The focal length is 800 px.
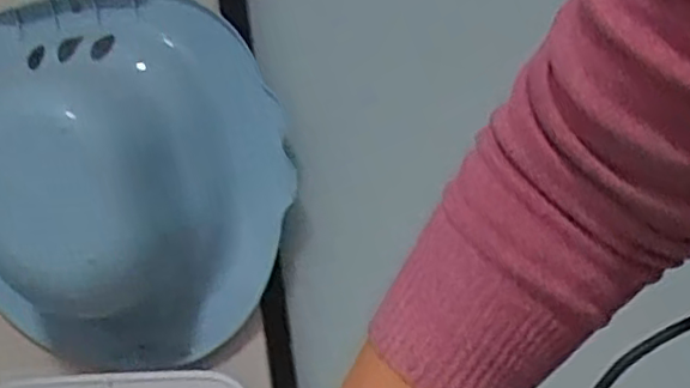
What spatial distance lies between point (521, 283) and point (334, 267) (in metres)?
0.621

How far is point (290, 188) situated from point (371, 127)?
0.341 feet

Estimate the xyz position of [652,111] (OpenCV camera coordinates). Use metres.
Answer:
(0.101, -0.027, 0.267)

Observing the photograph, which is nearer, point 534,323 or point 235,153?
point 534,323

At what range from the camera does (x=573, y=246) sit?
31.1 cm

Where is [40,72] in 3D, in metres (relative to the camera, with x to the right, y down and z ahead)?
(-0.287, -0.114, 0.742)

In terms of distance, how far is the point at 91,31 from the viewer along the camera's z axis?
29.43 inches

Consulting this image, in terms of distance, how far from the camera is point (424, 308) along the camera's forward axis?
1.072 feet

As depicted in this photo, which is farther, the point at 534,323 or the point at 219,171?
the point at 219,171

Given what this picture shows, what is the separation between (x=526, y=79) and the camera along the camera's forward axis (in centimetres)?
32.5

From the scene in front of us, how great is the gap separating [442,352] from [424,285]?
0.090 ft

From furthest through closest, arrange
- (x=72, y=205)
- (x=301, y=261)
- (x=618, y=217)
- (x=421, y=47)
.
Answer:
1. (x=301, y=261)
2. (x=72, y=205)
3. (x=421, y=47)
4. (x=618, y=217)

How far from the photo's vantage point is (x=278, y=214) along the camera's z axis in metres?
0.824

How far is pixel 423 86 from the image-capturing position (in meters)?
0.789

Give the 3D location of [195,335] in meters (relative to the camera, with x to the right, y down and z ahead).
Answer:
(-0.162, 0.154, 0.869)

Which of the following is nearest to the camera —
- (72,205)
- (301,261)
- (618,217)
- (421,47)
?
(618,217)

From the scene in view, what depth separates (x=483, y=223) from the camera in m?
0.318

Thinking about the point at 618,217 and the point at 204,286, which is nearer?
the point at 618,217

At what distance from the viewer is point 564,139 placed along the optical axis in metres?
0.297

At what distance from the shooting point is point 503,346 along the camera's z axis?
32.3 cm

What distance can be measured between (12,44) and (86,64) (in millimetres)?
68

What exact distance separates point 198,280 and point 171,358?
0.300ft

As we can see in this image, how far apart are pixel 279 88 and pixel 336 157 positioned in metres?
0.128
